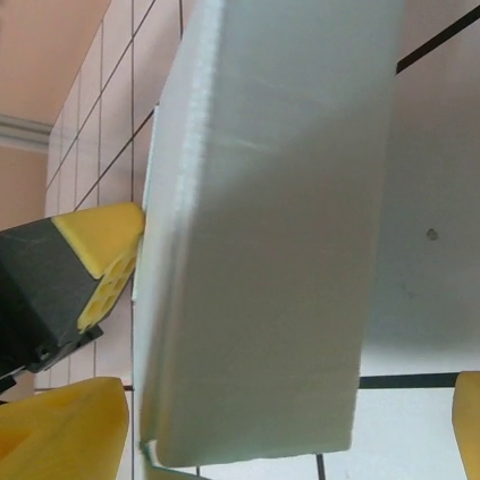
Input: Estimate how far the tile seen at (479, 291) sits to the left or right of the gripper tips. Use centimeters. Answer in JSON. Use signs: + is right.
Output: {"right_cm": 5.2}
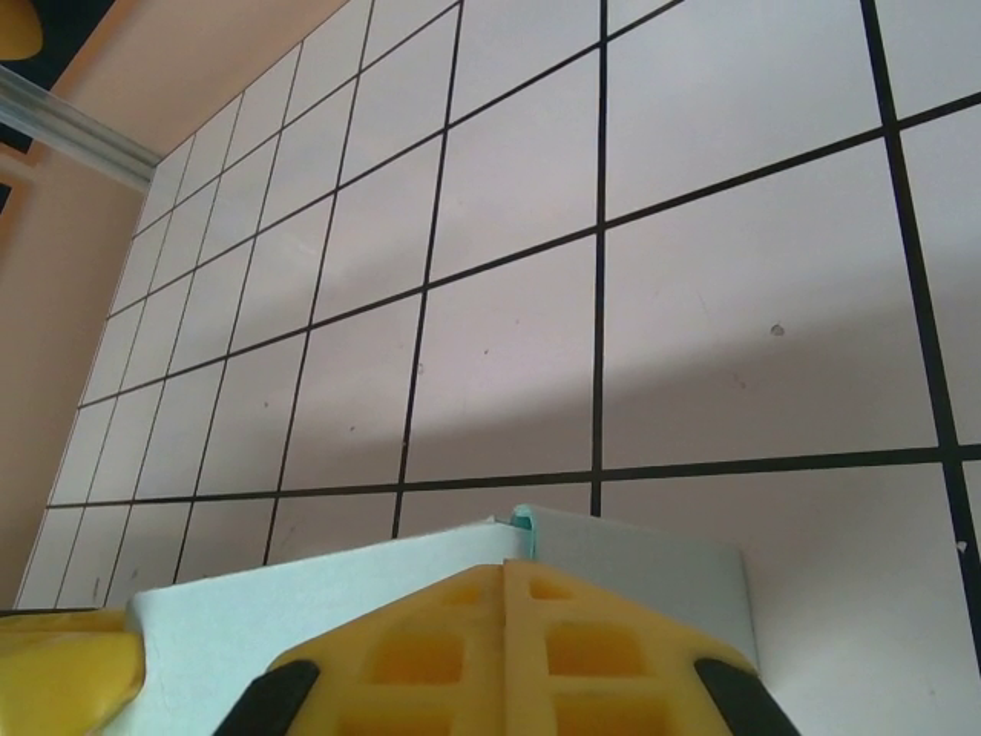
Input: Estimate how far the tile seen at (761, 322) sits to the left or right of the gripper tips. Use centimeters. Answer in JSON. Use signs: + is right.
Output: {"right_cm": 8.3}
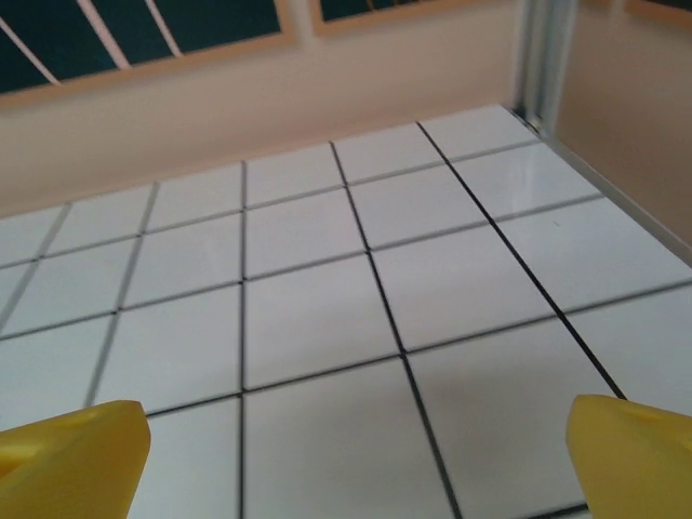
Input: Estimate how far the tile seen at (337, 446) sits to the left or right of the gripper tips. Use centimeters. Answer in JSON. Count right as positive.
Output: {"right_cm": -0.7}
